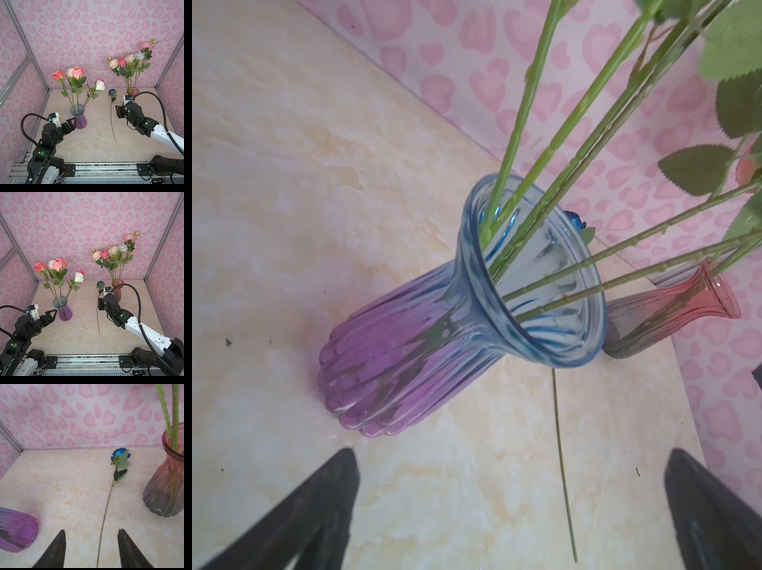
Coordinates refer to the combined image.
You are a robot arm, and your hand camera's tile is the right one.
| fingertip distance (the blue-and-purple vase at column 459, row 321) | 80 mm |
